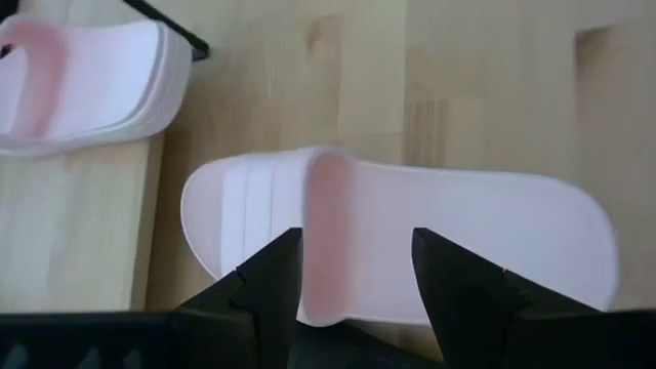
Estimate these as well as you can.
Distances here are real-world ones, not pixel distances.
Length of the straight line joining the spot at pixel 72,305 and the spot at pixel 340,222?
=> 23.5 centimetres
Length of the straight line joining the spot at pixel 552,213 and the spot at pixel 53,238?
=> 35.6 centimetres
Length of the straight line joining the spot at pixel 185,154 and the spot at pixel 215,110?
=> 4.7 centimetres
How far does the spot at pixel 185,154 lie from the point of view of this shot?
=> 28.6 centimetres
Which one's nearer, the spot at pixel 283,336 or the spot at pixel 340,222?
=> The spot at pixel 283,336
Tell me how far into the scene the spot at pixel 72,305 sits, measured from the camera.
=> 25.6 centimetres
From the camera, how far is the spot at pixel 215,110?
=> 27.9 centimetres
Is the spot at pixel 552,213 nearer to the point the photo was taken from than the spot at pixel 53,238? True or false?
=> True
